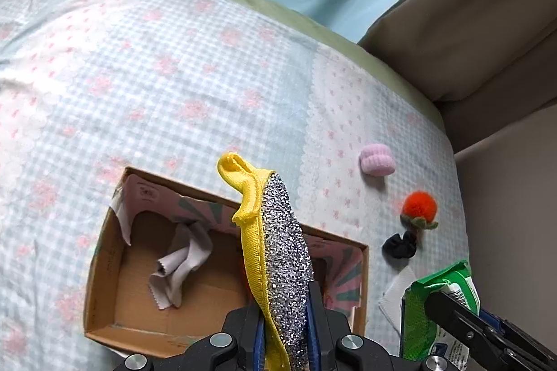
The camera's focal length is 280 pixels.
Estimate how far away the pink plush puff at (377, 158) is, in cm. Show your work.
True span ~ 6.4 cm
Edge pixels: (377, 143), (377, 176)
Span in the image = 176 - 143 = 33 px
Depth = focal length * true span / span in the image = 280 * 6.4 / 33 = 54.3 cm
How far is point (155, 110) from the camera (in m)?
0.371
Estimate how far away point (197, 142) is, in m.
0.394
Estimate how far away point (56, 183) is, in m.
0.279
